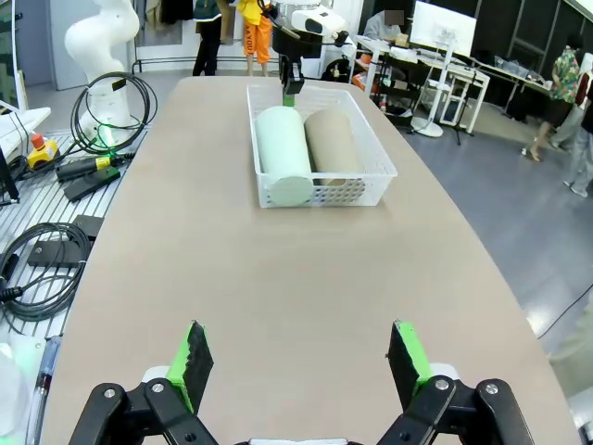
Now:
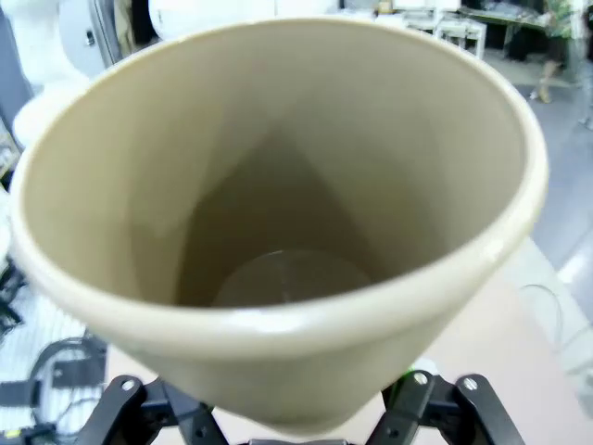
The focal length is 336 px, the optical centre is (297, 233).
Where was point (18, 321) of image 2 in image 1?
[16, 198]
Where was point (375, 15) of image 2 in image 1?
[390, 46]
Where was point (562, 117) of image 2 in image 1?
[548, 175]
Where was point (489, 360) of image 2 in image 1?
[446, 274]
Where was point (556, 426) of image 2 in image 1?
[509, 344]
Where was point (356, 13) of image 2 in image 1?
[372, 41]
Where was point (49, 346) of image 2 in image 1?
[36, 226]
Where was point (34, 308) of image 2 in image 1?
[28, 199]
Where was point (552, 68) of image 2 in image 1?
[547, 129]
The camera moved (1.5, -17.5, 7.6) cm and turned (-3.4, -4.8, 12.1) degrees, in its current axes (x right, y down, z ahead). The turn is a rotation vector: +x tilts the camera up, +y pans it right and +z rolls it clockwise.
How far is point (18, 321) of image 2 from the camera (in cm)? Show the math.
In image 1: (16, 198)
Lens distortion: too large to triangulate
Depth: about 51.6 cm
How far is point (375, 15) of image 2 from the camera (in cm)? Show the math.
In image 1: (390, 46)
Lens distortion: too large to triangulate
Depth: about 255.8 cm
